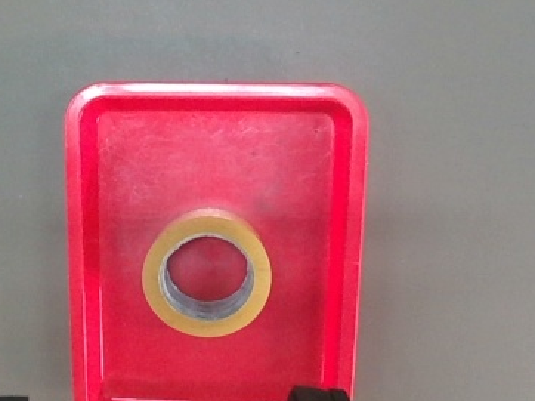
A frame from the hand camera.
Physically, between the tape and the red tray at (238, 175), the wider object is the red tray.
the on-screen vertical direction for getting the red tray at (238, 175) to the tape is down
